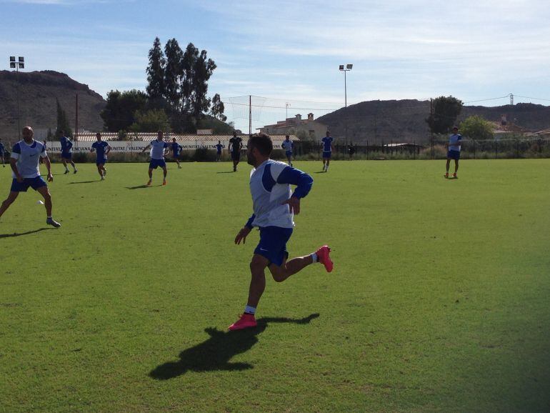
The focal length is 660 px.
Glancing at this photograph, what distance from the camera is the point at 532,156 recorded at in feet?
189

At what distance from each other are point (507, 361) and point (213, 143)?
217 feet

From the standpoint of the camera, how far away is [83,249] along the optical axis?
10.3m

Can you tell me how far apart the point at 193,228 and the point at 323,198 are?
6827 millimetres

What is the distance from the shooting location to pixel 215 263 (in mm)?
9117

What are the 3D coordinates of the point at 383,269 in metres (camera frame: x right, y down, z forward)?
(1.41, 0.81, 8.55)

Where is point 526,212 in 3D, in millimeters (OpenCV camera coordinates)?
(5751, 139, 15047)

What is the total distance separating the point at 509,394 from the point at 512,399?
83mm

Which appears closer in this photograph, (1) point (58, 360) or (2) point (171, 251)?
(1) point (58, 360)

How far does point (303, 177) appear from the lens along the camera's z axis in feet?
19.7

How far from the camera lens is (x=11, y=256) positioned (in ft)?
31.9

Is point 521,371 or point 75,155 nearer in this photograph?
point 521,371

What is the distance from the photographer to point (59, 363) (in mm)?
5039

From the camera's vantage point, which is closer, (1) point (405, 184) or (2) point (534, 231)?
(2) point (534, 231)

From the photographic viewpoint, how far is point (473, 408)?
13.6 ft

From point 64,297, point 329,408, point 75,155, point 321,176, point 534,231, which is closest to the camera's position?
point 329,408

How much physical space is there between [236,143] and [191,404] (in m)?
30.2

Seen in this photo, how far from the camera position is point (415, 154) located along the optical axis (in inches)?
2461

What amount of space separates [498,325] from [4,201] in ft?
34.9

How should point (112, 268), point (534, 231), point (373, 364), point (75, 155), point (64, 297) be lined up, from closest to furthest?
point (373, 364), point (64, 297), point (112, 268), point (534, 231), point (75, 155)

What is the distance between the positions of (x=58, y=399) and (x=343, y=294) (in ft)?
11.7

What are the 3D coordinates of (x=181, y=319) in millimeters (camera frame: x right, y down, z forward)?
(-896, 1080, 6270)

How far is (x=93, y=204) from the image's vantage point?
56.8 feet
